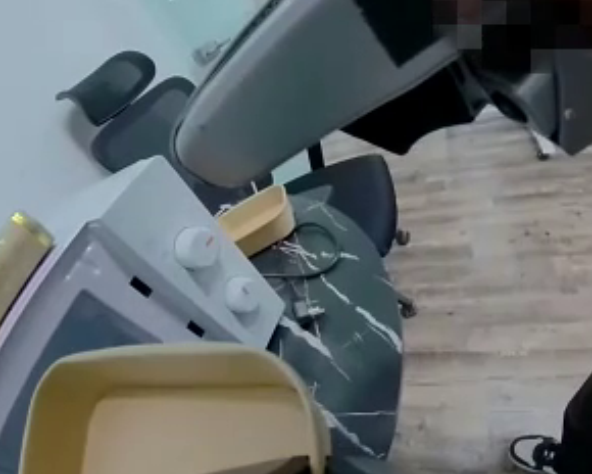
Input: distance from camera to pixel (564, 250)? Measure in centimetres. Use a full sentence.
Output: Looking through the camera, pixel (564, 250) is about 99.3cm away.
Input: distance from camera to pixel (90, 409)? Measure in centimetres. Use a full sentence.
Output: Looking through the camera, pixel (90, 409) is about 14.7cm away.
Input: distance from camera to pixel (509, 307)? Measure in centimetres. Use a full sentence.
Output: Looking through the camera, pixel (509, 307) is about 94.3cm away.
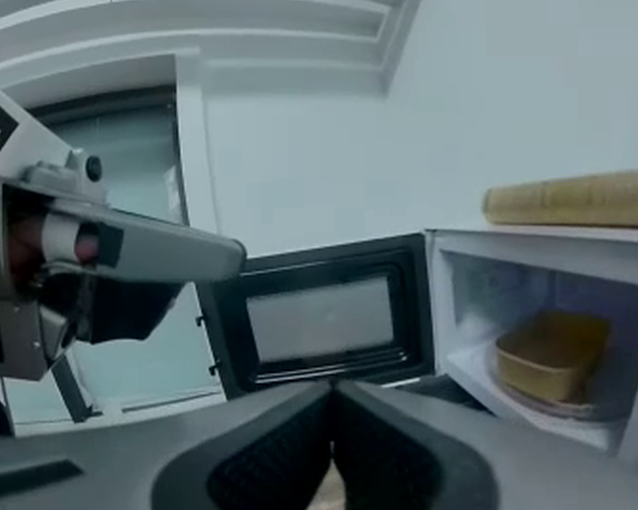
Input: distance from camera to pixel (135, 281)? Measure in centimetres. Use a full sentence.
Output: Looking through the camera, pixel (135, 281) is about 13.7cm away.
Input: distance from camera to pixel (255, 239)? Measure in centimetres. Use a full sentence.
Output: Looking through the camera, pixel (255, 239) is about 124.5cm away.
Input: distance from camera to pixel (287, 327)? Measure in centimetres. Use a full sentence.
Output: Looking through the camera, pixel (287, 327) is about 43.6cm away.
